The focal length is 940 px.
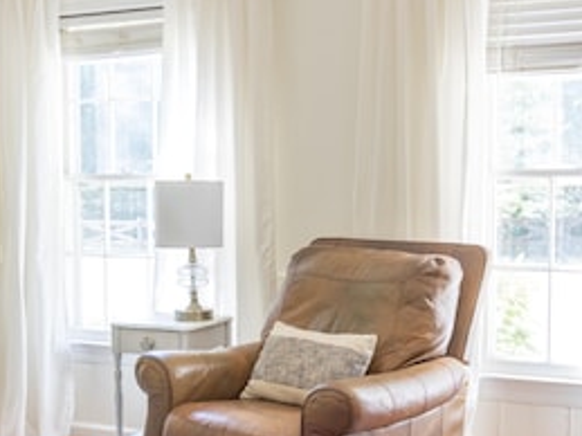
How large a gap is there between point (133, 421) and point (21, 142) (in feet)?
4.66

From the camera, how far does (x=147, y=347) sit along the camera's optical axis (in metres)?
3.74

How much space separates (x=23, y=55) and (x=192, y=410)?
2.22m

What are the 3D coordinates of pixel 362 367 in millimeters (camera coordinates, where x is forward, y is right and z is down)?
(3118, 241, 501)

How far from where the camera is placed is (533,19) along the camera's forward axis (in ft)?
11.8

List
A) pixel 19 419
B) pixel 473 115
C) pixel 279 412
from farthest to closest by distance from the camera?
pixel 19 419, pixel 473 115, pixel 279 412

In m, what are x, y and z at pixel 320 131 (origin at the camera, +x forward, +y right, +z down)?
(3.98, 0.12, -0.36)

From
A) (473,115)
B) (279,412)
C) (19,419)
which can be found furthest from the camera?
(19,419)

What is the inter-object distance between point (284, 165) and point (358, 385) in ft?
5.11

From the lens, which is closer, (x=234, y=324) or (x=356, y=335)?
(x=356, y=335)

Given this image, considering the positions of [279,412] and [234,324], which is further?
[234,324]

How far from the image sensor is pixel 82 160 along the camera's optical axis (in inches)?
181

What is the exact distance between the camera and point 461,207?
3624 mm

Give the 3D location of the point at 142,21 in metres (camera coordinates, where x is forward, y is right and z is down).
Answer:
(4.35, -0.68, -0.90)

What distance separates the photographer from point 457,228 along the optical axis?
3.63 meters

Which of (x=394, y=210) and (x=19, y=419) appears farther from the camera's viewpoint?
(x=19, y=419)

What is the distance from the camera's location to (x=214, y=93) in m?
4.06

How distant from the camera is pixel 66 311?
14.7 ft

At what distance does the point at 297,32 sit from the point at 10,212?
163 cm

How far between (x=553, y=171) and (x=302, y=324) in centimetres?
116

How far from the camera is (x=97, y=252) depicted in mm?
4595

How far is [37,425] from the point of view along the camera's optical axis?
4.44 m

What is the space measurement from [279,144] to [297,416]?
146cm
